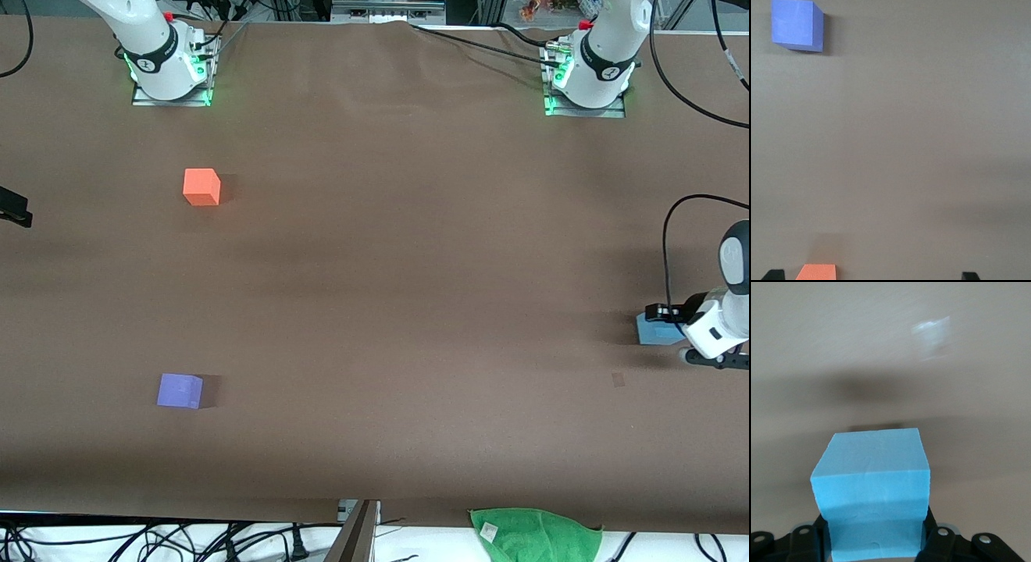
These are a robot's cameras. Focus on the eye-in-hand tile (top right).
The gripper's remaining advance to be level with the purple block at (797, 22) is 29.4 cm.
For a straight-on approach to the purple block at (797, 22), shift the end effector 12.8 cm left and 23.8 cm up.
